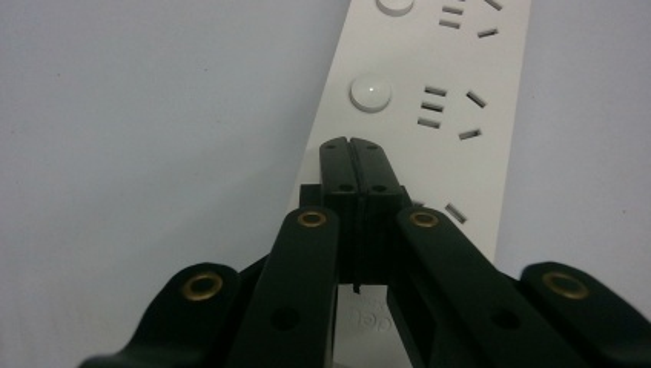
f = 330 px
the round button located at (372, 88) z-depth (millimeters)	107
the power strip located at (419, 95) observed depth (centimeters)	11
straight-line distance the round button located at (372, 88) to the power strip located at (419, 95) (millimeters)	16
